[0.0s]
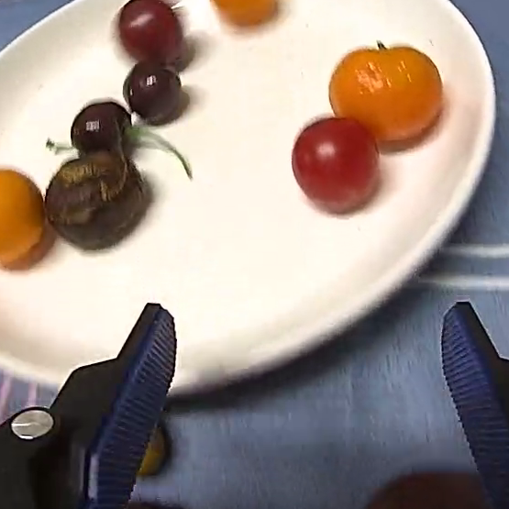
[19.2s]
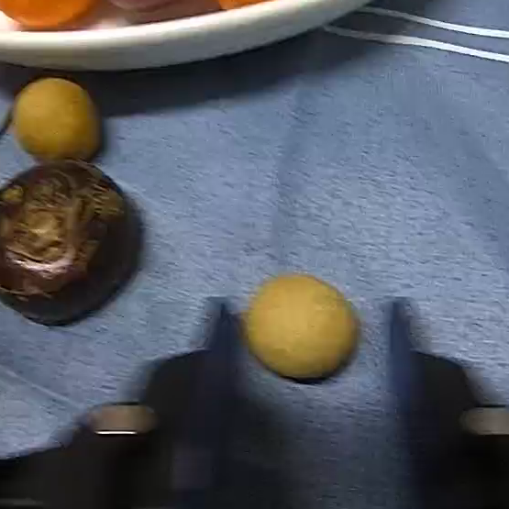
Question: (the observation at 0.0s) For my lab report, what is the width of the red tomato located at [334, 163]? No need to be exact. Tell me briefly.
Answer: Looks like 3 cm.

